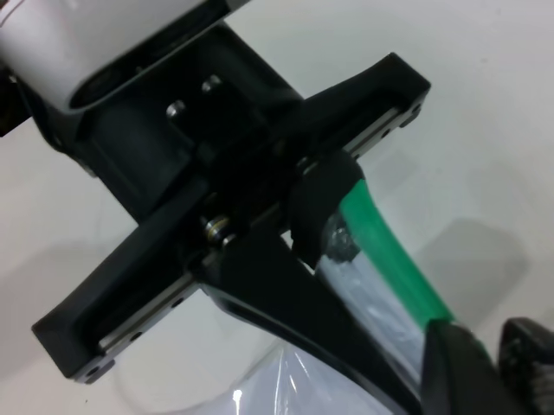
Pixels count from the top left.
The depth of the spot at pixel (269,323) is 14 centimetres.
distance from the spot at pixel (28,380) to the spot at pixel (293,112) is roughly 28 centimetres
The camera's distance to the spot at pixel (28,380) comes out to 34 centimetres.
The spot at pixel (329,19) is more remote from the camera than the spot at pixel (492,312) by 22 centimetres.
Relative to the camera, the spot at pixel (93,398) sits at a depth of 31 centimetres.
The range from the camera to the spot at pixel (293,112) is 16 centimetres.
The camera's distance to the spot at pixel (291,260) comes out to 14 centimetres.
